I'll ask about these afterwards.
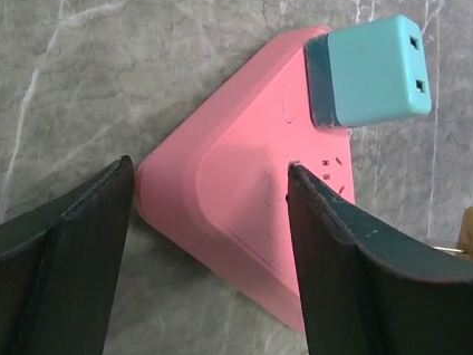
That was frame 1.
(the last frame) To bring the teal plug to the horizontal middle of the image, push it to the left.
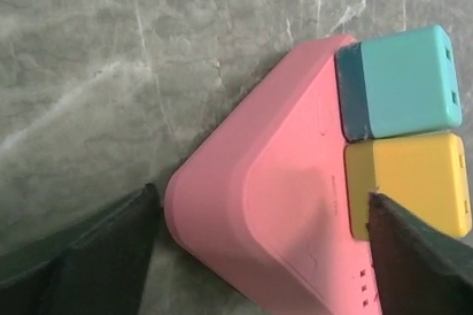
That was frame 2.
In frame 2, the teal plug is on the right.
